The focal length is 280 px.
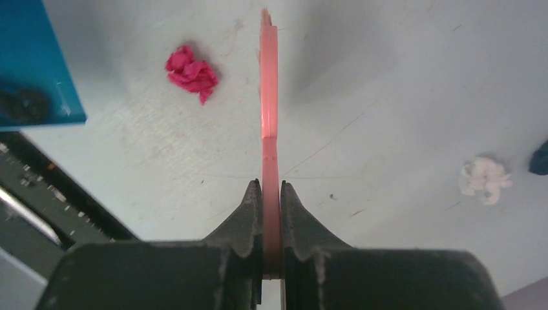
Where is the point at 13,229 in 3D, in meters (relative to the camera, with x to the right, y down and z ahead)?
(-0.334, 0.095, 0.350)

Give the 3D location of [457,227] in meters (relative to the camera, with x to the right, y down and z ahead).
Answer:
(0.272, 0.108, 0.413)

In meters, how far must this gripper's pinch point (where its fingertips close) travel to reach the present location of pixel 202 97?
0.190

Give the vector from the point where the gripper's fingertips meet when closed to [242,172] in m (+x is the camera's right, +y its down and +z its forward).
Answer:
(-0.041, 0.005, 0.200)

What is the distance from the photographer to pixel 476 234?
422 mm

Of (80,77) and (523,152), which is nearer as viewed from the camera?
(80,77)

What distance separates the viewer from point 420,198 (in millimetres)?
387

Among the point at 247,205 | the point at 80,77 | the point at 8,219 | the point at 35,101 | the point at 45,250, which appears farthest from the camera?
the point at 45,250

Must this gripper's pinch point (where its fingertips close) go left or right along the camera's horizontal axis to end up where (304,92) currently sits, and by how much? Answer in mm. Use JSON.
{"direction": "right", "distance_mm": 34}

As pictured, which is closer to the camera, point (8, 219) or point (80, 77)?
point (80, 77)

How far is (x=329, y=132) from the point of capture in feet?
1.107

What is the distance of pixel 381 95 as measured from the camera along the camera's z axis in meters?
0.324

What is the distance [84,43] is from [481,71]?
1.422 ft

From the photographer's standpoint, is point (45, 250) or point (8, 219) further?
point (45, 250)

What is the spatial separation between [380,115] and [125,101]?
292mm

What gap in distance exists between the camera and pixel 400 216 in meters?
0.397

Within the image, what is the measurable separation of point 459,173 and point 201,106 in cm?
34.7

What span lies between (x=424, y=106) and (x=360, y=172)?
4.32 inches

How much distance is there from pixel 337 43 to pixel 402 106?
0.363 feet

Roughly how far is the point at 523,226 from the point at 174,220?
0.517 meters

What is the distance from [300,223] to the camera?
0.092 m

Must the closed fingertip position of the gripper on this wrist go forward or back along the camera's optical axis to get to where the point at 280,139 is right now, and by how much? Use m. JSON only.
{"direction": "forward", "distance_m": 0.187}

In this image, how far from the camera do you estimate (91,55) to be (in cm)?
28.3

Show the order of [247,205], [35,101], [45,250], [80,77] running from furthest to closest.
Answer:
[45,250] > [80,77] > [35,101] > [247,205]

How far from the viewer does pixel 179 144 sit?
329 mm

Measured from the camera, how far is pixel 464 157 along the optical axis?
366 millimetres

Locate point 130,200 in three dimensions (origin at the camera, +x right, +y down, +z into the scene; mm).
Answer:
(-185, 58, 353)
